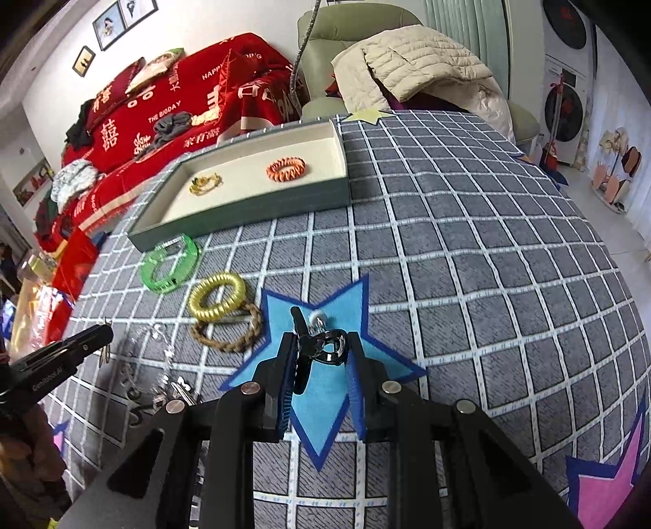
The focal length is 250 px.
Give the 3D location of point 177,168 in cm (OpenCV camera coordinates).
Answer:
(-26.1, -20.3, 37.8)

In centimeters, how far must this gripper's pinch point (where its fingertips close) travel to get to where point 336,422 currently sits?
5.1

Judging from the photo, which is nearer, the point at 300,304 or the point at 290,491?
the point at 290,491

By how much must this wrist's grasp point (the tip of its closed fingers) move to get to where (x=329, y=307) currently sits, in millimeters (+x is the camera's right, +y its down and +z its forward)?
(7, -15, 54)

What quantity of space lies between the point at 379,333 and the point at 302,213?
151mm

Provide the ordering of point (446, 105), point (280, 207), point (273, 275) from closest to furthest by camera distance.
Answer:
point (273, 275), point (280, 207), point (446, 105)

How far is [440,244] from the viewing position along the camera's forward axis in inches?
7.77

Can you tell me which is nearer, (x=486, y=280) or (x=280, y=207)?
(x=486, y=280)

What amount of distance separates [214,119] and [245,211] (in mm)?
1280

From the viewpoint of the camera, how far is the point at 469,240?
0.19 m

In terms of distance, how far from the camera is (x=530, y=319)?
0.14 meters

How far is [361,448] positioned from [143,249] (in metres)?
0.34

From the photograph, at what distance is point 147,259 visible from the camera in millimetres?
255

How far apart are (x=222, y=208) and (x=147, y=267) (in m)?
0.12

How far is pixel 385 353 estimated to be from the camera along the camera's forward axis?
15.3 centimetres

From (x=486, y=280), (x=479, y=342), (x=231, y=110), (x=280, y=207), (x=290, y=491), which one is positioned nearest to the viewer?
(x=290, y=491)

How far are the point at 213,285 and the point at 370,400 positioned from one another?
18.7 cm

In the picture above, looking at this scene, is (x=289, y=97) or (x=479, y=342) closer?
(x=479, y=342)

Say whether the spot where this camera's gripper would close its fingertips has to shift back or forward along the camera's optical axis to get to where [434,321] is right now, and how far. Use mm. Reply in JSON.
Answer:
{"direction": "forward", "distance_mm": 30}

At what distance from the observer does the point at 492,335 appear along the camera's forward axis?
0.461ft

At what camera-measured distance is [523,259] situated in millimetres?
170

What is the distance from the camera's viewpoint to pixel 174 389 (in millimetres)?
161

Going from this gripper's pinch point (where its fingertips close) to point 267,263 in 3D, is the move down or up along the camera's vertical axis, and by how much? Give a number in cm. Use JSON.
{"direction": "up", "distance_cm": 5.0}

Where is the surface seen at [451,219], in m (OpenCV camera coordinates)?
(0.128, -0.056, 0.213)

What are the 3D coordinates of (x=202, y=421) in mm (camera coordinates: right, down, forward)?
(-35, 43, 61)

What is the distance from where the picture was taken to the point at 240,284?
20.0 centimetres

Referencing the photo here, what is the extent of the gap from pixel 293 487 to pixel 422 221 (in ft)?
0.77
